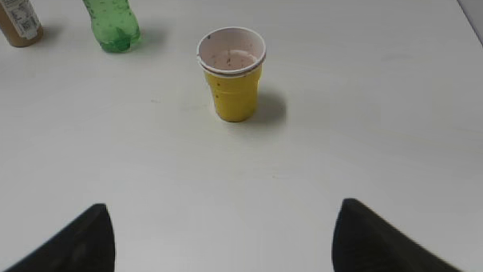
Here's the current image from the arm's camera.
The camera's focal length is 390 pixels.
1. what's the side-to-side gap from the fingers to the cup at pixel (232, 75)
Right 0.5 inches
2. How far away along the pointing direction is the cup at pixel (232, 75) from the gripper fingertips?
10.7 inches
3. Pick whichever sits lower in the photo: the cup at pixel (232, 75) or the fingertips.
The fingertips
